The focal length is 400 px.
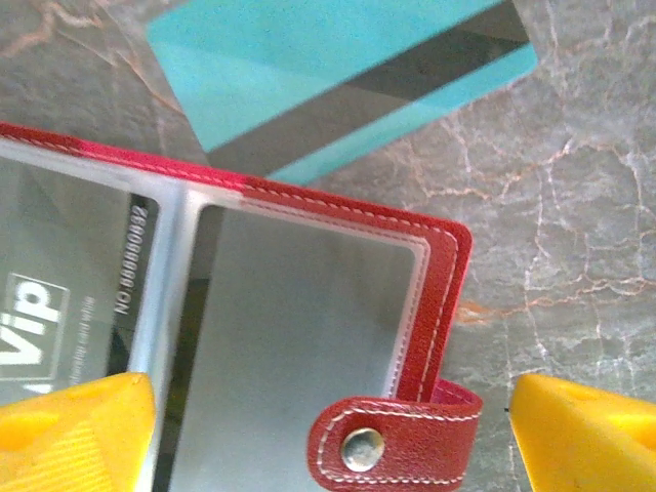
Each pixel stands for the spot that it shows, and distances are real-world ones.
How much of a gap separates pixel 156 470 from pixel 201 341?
0.04 metres

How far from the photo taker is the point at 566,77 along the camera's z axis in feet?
0.33

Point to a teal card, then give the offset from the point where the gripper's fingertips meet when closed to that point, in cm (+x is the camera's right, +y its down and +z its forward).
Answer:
[338,82], offset (0.1, -7.6, 0.7)

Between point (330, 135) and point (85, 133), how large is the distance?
0.210 ft

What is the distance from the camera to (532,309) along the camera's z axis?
105 millimetres

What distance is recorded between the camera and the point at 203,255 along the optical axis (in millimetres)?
99

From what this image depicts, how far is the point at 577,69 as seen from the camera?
0.10 meters

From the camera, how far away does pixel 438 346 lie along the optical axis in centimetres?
9.9

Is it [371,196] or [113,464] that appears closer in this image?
[113,464]

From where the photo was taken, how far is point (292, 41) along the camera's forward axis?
0.328 feet

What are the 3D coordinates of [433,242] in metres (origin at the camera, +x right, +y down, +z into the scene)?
(0.024, 0.000, 0.096)

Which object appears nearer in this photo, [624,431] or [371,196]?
[624,431]

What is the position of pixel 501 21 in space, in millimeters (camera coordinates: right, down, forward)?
(42, -55, 98)

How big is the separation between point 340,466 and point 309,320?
0.112 feet

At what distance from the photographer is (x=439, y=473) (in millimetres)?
88

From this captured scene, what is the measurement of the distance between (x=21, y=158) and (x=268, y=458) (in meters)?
0.10

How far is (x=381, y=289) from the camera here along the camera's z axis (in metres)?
0.10
